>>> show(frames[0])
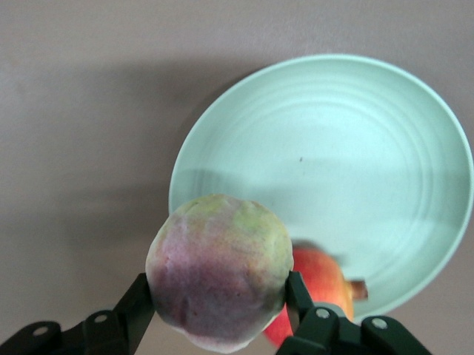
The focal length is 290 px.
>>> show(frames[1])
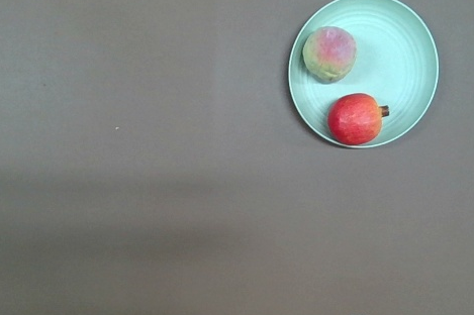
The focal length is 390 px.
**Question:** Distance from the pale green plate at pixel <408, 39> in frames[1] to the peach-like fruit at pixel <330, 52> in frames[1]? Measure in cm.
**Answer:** Straight line: 14.1 cm.

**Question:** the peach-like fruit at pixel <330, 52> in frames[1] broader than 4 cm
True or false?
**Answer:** True

